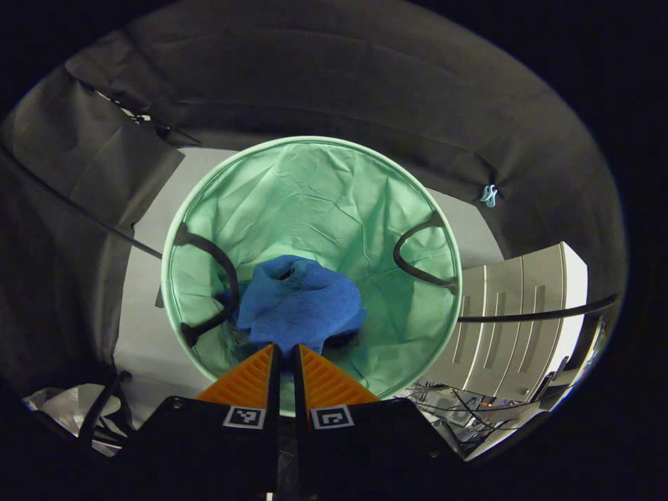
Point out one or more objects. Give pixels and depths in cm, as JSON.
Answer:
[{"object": "green hamper", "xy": [333, 188], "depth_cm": 38.1}]

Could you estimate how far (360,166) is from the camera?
0.323 m

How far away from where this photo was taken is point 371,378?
0.870 feet

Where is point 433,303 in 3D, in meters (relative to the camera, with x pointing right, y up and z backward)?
(0.155, -0.087, -0.308)

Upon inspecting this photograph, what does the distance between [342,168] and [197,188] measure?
217mm

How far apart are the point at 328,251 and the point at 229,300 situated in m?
0.346

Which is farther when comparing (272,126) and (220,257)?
(272,126)

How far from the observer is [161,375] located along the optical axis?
43.1 cm

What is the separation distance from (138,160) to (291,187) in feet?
1.998

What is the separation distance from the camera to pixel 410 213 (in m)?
0.343

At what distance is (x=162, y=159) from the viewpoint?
0.551 meters

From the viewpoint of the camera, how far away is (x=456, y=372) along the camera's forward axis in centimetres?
46.0

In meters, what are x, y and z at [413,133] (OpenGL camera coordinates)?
(0.301, 0.456, -0.647)

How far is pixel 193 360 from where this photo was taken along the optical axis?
0.150m

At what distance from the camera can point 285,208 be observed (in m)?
0.402

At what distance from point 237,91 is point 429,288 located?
711 millimetres

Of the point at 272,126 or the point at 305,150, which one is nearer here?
the point at 305,150

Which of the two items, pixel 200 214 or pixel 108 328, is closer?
pixel 200 214
